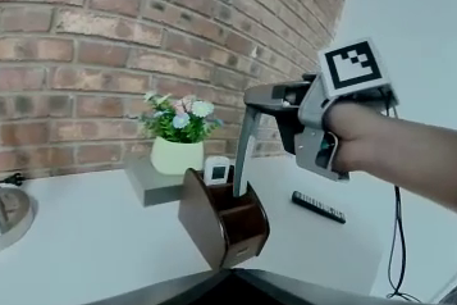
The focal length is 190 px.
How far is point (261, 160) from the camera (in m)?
0.860
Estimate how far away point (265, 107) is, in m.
0.256
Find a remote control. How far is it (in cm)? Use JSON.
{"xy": [301, 200], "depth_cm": 57.0}
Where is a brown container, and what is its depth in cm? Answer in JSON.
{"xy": [236, 242], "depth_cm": 29.1}
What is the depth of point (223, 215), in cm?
30.3
